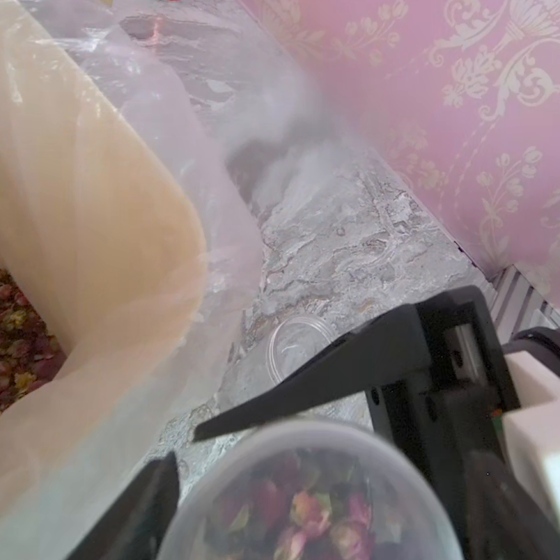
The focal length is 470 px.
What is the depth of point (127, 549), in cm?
7.0
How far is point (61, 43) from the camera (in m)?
0.197
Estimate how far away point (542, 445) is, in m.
0.083
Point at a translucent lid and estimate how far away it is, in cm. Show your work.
Pixel: (308, 542)
Endpoints: (169, 528), (451, 528)
Size in pixels = 451 - 169 = 282 px
True size ≈ 5.0 cm
Depth = focal length × true size / size in pixels = 470 × 5.0 / 282 = 8.3 cm
